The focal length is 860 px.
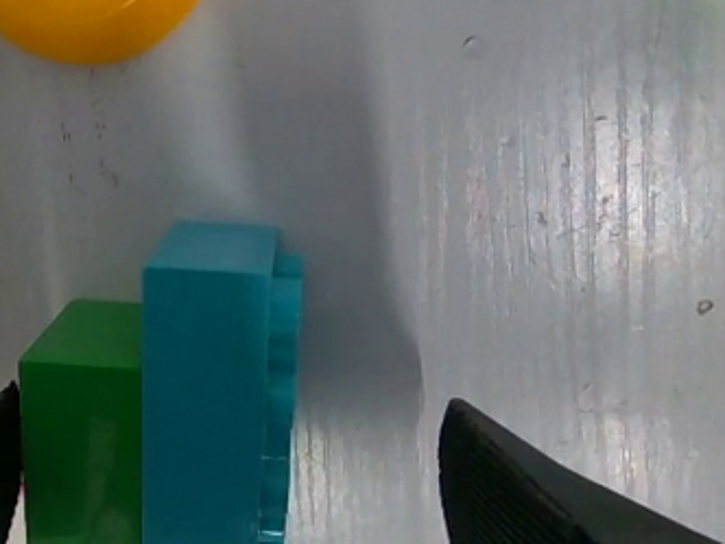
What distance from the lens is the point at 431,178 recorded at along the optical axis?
153mm

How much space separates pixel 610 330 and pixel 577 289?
1.0 cm

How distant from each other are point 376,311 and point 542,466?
0.054m

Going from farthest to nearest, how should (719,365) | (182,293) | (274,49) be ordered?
(719,365), (274,49), (182,293)

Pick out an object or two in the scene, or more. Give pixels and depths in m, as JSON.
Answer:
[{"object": "teal brick", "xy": [210, 418], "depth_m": 0.127}]

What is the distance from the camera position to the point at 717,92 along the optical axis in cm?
15.2

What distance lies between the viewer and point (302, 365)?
0.161 metres

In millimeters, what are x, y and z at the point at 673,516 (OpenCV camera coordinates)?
(61, 48, 174)

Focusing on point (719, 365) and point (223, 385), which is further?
point (719, 365)

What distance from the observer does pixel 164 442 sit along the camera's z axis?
12.7 cm

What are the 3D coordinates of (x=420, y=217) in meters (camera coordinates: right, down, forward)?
(0.010, -0.010, 0.155)

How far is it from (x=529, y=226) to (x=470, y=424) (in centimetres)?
4.2

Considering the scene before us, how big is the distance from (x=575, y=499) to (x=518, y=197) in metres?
0.067

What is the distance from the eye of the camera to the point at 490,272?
15.8cm

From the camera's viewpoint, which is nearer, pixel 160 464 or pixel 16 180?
pixel 160 464

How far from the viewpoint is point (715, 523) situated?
0.175 m

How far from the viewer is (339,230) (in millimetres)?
155

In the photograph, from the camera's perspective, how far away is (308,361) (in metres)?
0.161
